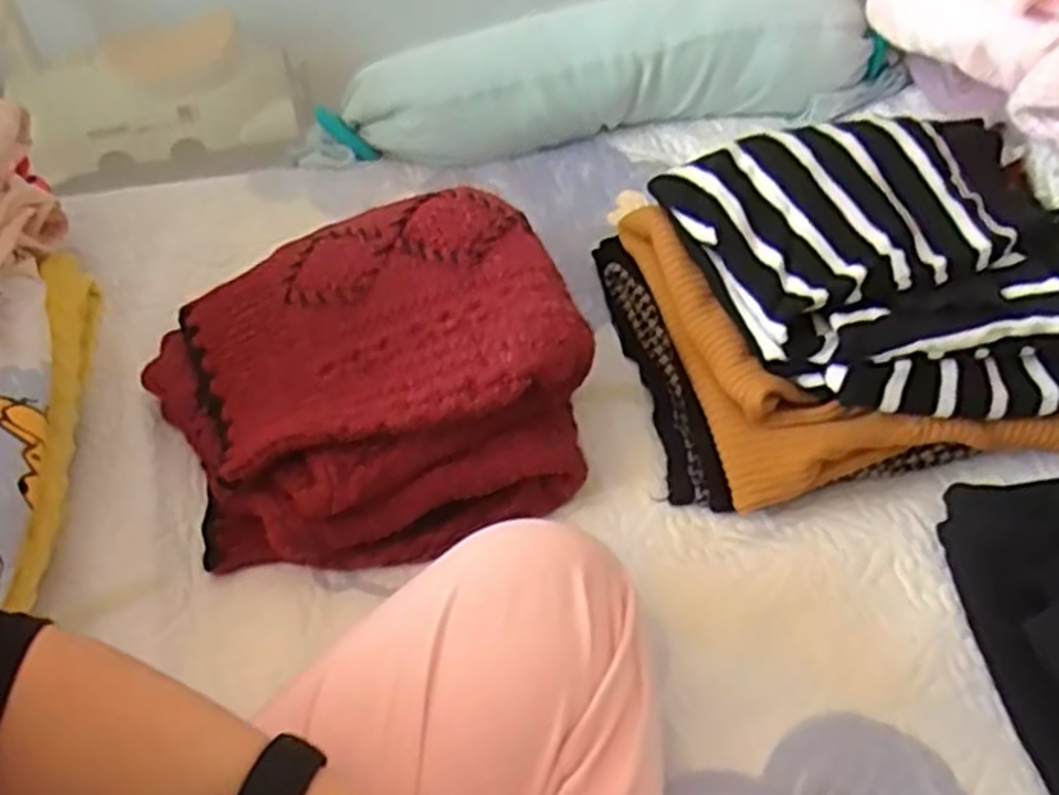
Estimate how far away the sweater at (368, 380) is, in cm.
61.5
